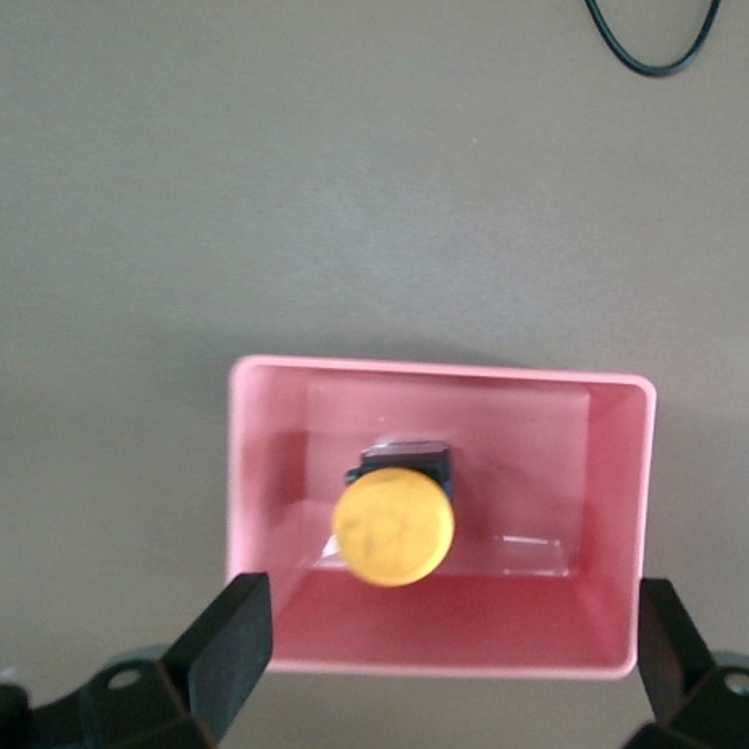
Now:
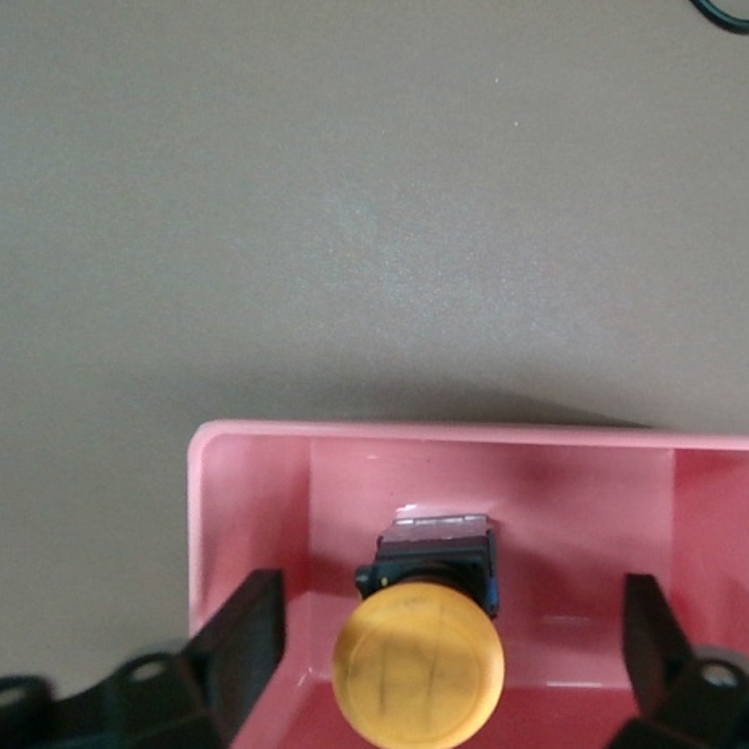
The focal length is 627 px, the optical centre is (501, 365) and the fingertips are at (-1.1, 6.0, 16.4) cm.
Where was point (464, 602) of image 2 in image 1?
[426, 480]
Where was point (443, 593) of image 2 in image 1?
[411, 473]
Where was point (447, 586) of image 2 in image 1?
[415, 474]
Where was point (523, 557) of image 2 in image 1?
[474, 477]
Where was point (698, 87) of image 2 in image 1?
[614, 117]
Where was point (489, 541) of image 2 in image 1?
[446, 457]
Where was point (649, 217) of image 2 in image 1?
[575, 216]
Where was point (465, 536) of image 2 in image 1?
[428, 452]
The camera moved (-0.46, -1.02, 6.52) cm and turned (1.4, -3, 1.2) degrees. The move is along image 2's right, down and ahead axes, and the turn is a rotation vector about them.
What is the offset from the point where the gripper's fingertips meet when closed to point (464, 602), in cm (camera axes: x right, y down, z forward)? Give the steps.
Same point in image 1: (426, 480)
Lens distortion: small
Corrected for the turn = (426, 480) rotated by (-1.4, 3, -1.2) degrees = (461, 497)
Parallax in y = 497 − 602 = -105 px
Pixels from centre = 497 − 365 = 132 px
Depth = (focal length × move down − pixels from centre × move ahead) / parallax = (627 × (-1.02) − 132 × 6.52) / (-105) = (-639.54 − 860.64) / (-105) = -1500.18 / (-105) = 14.3 cm
Right of the camera = (x − centre x) × depth / focal length = (464 − 501) × 14.3 / 627 = -0.8 cm
Down from the camera = (y − centre y) × depth / focal length = (602 − 365) × 14.3 / 627 = 5.4 cm
Offset = (right, down, depth) − fingertips = (-0.8, 5.4, 14.3) − (-1.1, 6.0, 16.4) = (0.3, -0.6, -2.1) cm
Would the fingertips close on that exact spot? yes
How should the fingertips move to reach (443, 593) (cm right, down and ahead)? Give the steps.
Same point in image 1: (411, 473)
Lens distortion: small
Corrected for the turn = (411, 473) rotated by (-1.4, 3, -1.2) degrees = (446, 490)
Parallax in y = 490 − 593 = -103 px
Pixels from centre = 490 − 365 = 125 px
Depth = (focal length × move down − pixels from centre × move ahead) / parallax = (627 × (-1.02) − 125 × 6.52) / (-103) = (-639.54 − 815) / (-103) = -1454.54 / (-103) = 14.1 cm
Right of the camera = (x − centre x) × depth / focal length = (443 − 501) × 14.1 / 627 = -1.3 cm
Down from the camera = (y − centre y) × depth / focal length = (593 − 365) × 14.1 / 627 = 5.1 cm
Offset = (right, down, depth) − fingertips = (-1.3, 5.1, 14.1) − (-1.1, 6.0, 16.4) = (-0.2, -0.9, -2.3) cm
Would the fingertips close on that exact spot? maybe
